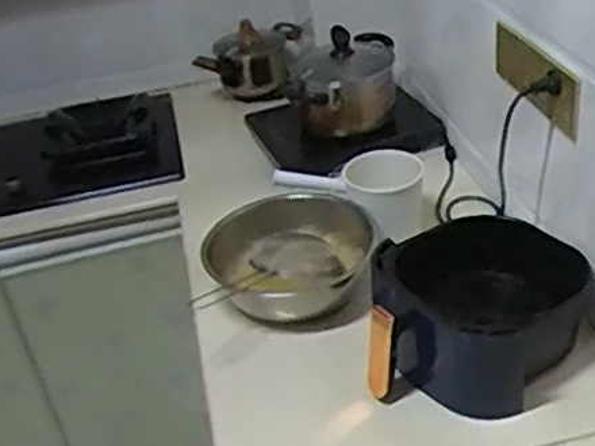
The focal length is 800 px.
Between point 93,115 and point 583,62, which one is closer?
point 583,62

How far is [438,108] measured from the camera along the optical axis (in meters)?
1.84

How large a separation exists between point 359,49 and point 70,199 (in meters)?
0.70

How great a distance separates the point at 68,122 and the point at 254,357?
920 mm

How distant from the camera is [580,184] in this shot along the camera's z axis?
126.6 centimetres

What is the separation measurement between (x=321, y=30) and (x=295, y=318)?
108.2 centimetres

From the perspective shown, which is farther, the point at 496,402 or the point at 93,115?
the point at 93,115

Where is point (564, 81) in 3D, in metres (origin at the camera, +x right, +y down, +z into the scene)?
(0.373, -0.197, 1.106)

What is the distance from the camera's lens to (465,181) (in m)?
1.68

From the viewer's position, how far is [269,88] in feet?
7.09

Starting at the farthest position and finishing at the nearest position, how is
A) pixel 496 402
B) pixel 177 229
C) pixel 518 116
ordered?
pixel 177 229, pixel 518 116, pixel 496 402

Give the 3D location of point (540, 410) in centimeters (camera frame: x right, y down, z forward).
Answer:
(32.9, 25.4, 107.3)

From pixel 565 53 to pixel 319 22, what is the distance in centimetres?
90.1

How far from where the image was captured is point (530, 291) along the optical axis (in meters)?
1.22

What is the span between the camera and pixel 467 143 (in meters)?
1.71

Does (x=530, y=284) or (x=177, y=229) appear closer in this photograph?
(x=530, y=284)

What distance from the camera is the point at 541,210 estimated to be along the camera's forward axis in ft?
4.34

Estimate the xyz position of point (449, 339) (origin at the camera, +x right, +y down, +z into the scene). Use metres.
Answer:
(0.206, 0.158, 1.075)

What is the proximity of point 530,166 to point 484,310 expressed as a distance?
0.820ft

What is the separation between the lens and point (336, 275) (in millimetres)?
1292

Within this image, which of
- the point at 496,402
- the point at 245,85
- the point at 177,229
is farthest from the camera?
the point at 245,85

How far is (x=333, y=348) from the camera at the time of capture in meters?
1.23

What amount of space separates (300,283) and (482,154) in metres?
0.61
